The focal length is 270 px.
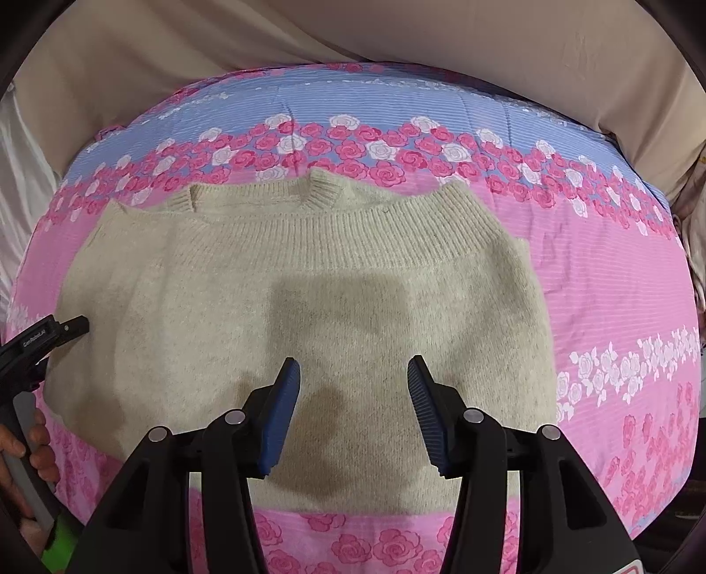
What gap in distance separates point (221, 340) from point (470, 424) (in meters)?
0.180

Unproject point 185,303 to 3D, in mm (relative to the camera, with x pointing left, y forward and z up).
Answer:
(144, 198, -5)

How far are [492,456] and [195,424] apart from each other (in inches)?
7.47

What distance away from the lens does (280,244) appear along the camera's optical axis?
0.222 metres

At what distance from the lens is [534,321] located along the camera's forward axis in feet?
0.544

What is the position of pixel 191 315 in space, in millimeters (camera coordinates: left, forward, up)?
(135, 195, -14)

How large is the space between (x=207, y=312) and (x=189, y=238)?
0.284 ft

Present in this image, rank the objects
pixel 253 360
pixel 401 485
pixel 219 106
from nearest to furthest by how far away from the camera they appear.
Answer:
pixel 401 485, pixel 253 360, pixel 219 106

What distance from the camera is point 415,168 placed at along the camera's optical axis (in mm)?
271

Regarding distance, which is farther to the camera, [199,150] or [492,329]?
[199,150]

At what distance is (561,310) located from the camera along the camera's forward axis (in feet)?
0.695

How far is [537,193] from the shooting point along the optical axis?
0.865 ft

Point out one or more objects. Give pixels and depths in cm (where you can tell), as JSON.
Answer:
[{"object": "folded sweater", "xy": [304, 309], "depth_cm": 19.8}, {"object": "rose-printed quilt", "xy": [617, 273]}]

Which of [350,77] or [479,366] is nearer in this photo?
[479,366]

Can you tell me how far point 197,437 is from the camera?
7.0 centimetres

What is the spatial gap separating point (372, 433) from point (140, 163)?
1.626 feet

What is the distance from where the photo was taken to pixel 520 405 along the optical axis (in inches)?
5.76

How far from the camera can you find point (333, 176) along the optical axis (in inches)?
10.05
